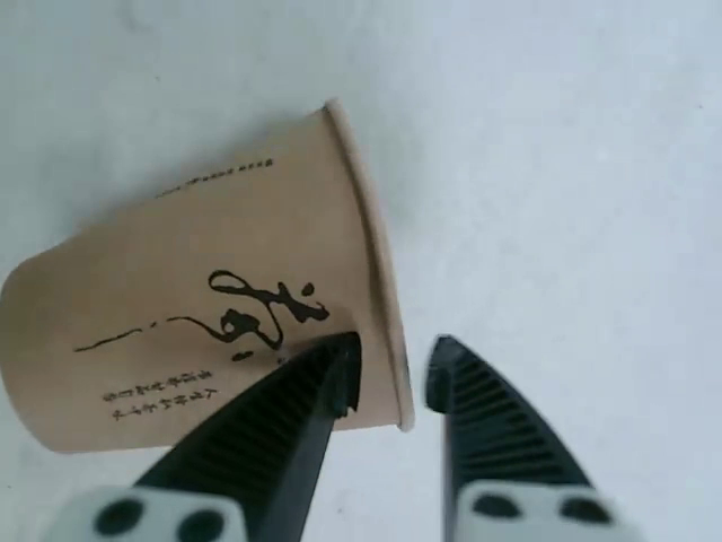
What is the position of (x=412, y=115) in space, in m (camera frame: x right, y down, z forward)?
(0.014, -0.037, 0.129)

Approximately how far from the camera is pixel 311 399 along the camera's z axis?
0.107 metres

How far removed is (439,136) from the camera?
0.131 meters

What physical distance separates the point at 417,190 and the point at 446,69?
0.100ft

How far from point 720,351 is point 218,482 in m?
0.148

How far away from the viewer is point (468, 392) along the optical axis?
106 mm

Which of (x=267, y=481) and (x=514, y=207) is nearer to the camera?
(x=267, y=481)

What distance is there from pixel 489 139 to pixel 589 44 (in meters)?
0.030

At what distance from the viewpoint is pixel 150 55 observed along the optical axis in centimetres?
12.6

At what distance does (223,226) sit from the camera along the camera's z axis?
12.8 cm

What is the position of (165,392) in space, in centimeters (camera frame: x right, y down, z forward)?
(-5.4, 3.6, 14.6)

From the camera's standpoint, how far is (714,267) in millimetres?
141

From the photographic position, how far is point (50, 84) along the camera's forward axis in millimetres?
129

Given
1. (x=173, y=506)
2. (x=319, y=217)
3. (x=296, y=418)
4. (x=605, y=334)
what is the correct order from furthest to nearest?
(x=605, y=334) > (x=319, y=217) > (x=296, y=418) > (x=173, y=506)

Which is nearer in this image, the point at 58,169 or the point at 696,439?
the point at 58,169

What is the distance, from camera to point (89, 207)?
144 mm

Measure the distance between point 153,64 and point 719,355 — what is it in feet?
0.583

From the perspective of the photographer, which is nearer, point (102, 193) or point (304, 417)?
point (304, 417)

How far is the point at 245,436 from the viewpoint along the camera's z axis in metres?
0.094

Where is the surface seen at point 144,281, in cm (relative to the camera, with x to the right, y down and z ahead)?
(-5.3, 0.4, 13.0)

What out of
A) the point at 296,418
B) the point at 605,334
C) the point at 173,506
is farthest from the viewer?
the point at 605,334
